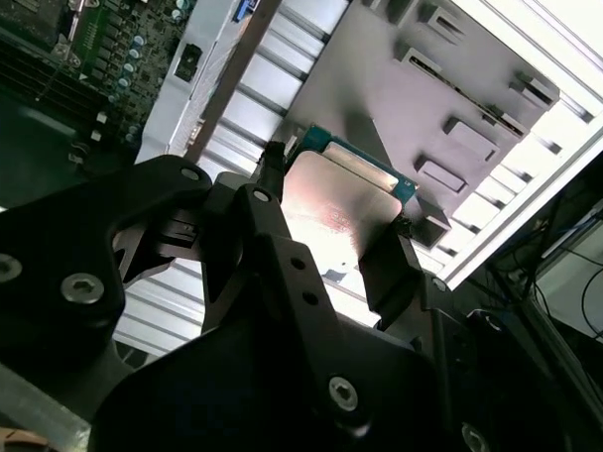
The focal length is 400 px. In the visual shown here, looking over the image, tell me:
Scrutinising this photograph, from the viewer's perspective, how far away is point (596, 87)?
1.244ft

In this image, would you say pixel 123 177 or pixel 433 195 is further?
pixel 433 195

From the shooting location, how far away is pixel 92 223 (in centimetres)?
7.6

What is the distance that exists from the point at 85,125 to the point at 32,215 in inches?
13.98

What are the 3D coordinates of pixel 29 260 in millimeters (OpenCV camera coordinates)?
(-44, 6, 63)

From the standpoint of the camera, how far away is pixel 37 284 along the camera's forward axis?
6.0cm

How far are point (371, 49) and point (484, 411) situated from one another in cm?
34.6

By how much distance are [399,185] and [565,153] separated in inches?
14.46

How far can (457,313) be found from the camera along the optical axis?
11.0cm

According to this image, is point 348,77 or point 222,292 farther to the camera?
point 348,77

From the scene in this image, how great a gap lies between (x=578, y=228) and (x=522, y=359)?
144.9 centimetres

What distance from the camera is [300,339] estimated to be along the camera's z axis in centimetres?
6.8

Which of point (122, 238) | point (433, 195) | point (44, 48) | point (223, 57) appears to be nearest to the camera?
point (122, 238)

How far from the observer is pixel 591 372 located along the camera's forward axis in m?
1.74

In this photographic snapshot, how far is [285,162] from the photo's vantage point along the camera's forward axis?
0.468ft

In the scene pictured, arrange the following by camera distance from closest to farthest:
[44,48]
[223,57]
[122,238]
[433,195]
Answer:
[122,238] < [223,57] < [44,48] < [433,195]

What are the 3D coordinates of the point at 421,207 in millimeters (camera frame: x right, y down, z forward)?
(127, -19, 419)

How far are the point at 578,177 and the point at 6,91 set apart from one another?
1.51 m

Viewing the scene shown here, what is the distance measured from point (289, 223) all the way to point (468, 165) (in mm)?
334

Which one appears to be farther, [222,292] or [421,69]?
[421,69]

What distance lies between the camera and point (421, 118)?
1.280 feet

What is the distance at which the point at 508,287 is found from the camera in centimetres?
125.6

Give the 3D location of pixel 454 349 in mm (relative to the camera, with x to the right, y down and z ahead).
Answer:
(34, 28, 88)
